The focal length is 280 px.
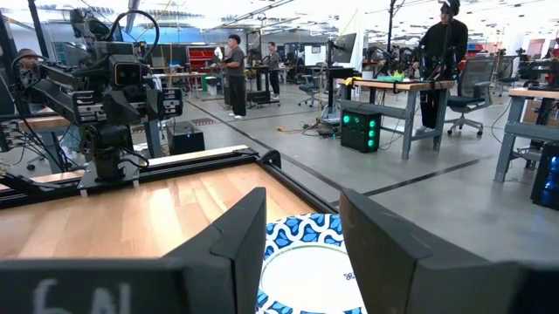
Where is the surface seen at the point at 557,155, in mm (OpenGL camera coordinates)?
(2119, -4, -2129)

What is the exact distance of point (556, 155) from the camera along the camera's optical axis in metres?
2.13

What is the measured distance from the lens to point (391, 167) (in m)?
3.03

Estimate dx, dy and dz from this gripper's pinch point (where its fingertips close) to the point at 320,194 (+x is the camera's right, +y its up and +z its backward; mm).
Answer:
(357, -324, -2338)

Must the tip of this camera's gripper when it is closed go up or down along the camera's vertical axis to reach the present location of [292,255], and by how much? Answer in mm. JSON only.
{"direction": "down", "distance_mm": 112}

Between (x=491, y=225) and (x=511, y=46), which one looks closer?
(x=491, y=225)

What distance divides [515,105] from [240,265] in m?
3.33

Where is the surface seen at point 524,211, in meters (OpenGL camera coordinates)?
(1.857, -0.425, -2.114)

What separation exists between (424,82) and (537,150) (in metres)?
1.25

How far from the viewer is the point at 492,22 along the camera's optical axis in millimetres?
4663

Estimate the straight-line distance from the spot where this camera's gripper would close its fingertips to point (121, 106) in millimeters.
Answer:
466

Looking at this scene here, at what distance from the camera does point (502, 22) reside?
4.61 metres

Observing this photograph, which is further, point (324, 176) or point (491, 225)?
point (324, 176)

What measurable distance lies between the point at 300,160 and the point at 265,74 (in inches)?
116.66

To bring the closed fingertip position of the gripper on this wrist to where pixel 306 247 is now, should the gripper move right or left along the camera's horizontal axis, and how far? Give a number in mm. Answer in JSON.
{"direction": "right", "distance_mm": 27}

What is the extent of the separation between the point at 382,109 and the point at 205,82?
150.79 inches

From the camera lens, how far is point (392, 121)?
3923mm

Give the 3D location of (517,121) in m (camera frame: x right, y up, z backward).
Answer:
(2.186, 0.307, -2.560)

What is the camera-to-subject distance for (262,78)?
5955mm

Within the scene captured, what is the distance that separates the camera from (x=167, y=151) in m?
2.34

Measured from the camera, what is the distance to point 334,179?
2768mm

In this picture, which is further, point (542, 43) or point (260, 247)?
point (542, 43)

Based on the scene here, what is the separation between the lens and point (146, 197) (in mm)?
616

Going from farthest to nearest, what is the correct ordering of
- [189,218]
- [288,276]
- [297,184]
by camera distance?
1. [297,184]
2. [189,218]
3. [288,276]

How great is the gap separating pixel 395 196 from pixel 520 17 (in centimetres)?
438.1

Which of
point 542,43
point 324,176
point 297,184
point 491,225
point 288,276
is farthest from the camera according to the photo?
point 542,43

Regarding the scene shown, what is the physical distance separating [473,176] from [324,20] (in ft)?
13.25
